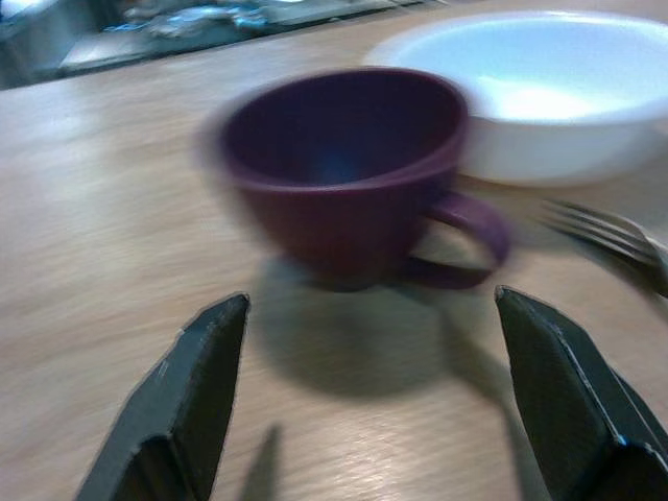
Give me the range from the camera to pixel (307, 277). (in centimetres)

Maybe 17.6 cm.

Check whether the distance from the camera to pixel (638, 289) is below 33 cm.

Yes.

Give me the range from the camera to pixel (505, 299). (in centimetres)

Its depth is about 10.5 cm.

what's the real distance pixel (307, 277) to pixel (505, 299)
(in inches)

Straight line: 3.5 in.

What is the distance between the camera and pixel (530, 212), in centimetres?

About 18.8 cm from the camera.

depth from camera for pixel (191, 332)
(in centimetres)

Pixel (191, 332) sits about 8.5 cm away.

